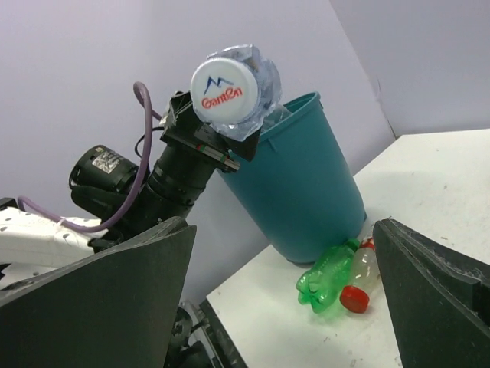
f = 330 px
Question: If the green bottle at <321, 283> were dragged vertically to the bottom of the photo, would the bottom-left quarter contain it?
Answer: no

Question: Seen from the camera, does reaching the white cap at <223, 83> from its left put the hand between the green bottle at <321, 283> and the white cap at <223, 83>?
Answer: no

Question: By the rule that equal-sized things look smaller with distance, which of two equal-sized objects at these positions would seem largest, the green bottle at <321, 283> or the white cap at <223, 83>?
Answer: the white cap

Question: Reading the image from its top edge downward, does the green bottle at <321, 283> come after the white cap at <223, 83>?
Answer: yes

